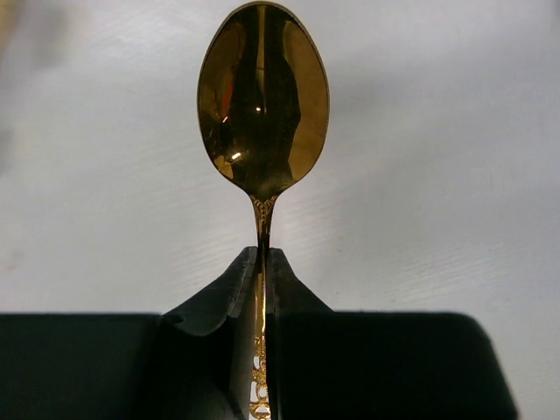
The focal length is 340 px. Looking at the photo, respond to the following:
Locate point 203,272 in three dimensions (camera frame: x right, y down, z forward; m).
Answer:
(-0.053, 0.042, 0.249)

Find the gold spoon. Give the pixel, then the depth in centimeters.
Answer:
(263, 101), 11.1 centimeters

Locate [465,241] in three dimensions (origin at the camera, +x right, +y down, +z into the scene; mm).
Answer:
(129, 18, 232)

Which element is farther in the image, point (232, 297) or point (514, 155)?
point (514, 155)

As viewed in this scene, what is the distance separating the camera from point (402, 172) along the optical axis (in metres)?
0.215

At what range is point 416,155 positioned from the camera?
210mm

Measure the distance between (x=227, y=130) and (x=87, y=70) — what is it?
0.446 ft

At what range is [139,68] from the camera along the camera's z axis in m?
0.195

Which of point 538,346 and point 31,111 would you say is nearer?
point 31,111

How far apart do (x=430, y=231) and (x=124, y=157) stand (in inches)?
8.14

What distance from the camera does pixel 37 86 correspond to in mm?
201

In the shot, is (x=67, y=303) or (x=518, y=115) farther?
(x=67, y=303)

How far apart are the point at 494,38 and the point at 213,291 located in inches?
7.87

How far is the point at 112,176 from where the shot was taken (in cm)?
22.2

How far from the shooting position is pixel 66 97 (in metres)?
0.203

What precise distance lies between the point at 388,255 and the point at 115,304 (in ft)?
0.685

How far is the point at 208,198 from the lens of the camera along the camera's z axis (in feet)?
0.741

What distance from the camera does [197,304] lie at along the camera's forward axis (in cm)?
8.4
